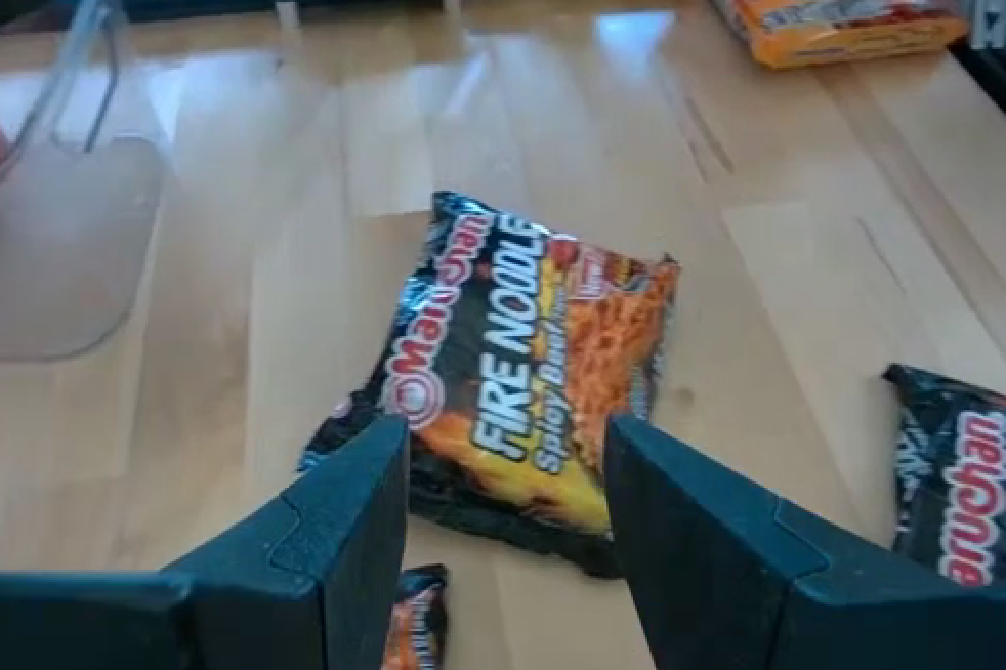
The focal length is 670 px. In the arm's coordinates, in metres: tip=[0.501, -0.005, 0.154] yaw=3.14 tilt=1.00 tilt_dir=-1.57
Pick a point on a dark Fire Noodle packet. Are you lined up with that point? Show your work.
Dark Fire Noodle packet: pixel (529, 380)
Going straight down, the gripper lands at: (480, 642)
Gap right in the image ≈ 0.019 m
Gap up in the image ≈ 0.078 m
Image right, in the arm's axes = (cos(yaw), sin(yaw)) = (cos(3.14), sin(3.14)) = (-1.000, 0.002)
Image up, in the arm's axes = (-sin(yaw), cos(yaw)) = (-0.002, -1.000)
Move = gap right × image right + gap up × image up = 0.019 × (-1.000, 0.002) + 0.078 × (-0.002, -1.000) = (-0.019, -0.078) m
Target = tip + move = (0.501, -0.005) + (-0.019, -0.078) = (0.482, -0.083) m
Distance to move = √((-0.019)² + (-0.078)²) = 0.080 m
Lined up (within 0.02 m)? 0.080 ≥ 0.02, so no
